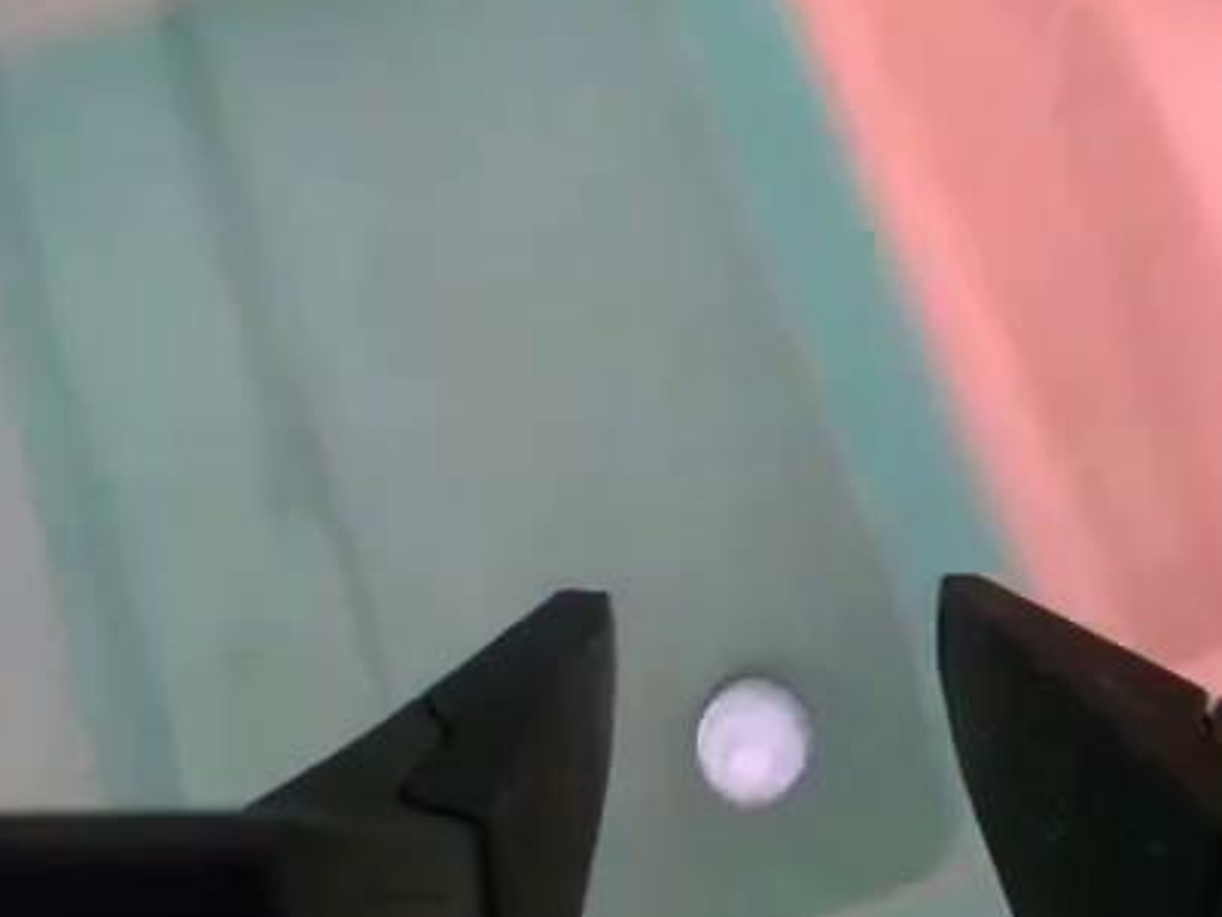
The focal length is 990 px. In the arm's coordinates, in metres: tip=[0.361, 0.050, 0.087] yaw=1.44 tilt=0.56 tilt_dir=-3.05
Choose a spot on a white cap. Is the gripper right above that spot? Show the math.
White cap: pixel (751, 738)
Spot straight below the gripper: (797, 619)
Gap right in the image ≈ -0.006 m
Gap up in the image ≈ -0.020 m
Image right, in the arm's axes = (cos(yaw), sin(yaw)) = (cos(1.44), sin(1.44)) = (0.130, 0.991)
Image up, in the arm's axes = (-sin(yaw), cos(yaw)) = (-0.991, 0.130)
Move = gap right × image right + gap up × image up = -0.006 × (0.130, 0.991) + (-0.020) × (-0.991, 0.130) = (0.019, -0.009) m
New position = tip + move = (0.361, 0.050) + (0.019, -0.009) = (0.380, 0.041) m
Length of the move = √(0.019² + (-0.009)²) = 0.021 m
Lined up (within 0.02 m)? 0.021 ≥ 0.02, so no
